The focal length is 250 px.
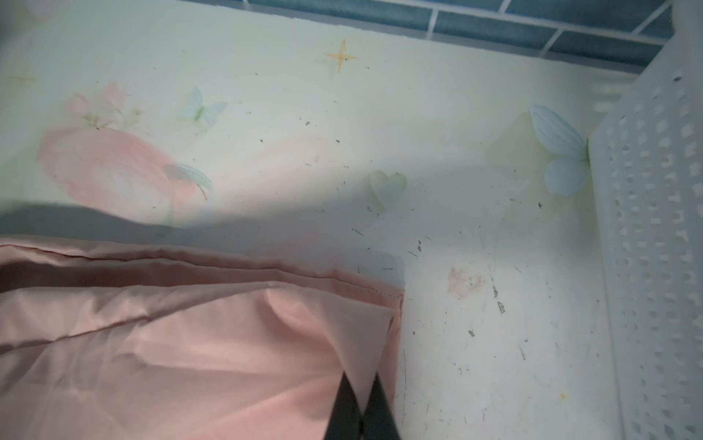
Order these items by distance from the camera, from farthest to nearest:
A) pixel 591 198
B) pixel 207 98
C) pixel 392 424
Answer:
1. pixel 207 98
2. pixel 591 198
3. pixel 392 424

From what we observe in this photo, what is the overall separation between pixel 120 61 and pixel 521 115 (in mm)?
409

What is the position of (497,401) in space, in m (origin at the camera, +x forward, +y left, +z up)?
(0.196, -0.110, -0.127)

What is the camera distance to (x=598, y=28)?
0.24 m

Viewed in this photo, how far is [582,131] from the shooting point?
9.24 inches

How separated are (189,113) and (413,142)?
222 mm

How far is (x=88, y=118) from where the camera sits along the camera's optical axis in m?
0.25

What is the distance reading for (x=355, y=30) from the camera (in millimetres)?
261

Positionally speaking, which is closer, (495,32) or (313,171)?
(313,171)

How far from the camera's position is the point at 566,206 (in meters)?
0.22

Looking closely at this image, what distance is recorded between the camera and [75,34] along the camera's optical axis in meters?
0.26

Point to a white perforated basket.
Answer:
(646,228)

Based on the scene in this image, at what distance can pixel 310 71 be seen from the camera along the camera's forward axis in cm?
25.2

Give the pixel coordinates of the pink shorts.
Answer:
(190,343)

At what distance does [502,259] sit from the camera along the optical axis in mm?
215

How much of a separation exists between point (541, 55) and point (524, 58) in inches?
0.96

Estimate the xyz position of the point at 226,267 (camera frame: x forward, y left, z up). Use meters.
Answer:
(0.204, 0.108, -0.030)

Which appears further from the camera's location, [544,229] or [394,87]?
[394,87]

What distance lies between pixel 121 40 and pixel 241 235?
0.802ft
